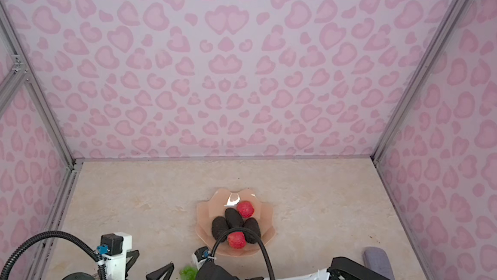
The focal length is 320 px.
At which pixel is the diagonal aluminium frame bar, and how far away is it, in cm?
(15, 71), 92.1 cm
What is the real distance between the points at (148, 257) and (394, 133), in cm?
95.7
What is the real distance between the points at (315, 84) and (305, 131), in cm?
19.6
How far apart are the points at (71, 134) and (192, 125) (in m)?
0.448
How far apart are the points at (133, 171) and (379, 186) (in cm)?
89.6
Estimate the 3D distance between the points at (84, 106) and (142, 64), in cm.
26.4
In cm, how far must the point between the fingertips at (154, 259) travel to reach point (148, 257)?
30.8
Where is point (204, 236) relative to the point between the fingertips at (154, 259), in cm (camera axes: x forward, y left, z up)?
31.5, -10.2, -0.3
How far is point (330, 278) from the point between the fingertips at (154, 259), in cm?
34.0
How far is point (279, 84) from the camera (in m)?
1.037
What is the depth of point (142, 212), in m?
1.082
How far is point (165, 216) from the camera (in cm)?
107.1
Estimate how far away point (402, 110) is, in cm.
107.5
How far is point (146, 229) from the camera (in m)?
1.040
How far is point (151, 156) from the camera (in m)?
1.267
